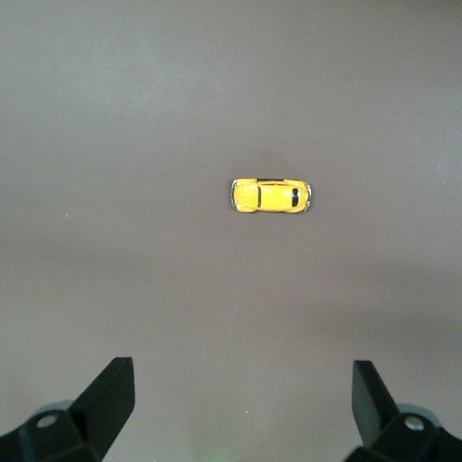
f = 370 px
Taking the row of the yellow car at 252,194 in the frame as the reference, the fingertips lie below it.
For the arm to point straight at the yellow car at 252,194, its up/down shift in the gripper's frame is 70 mm up.
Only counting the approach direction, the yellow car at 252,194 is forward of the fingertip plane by 357 mm.
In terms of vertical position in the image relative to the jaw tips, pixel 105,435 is further down.
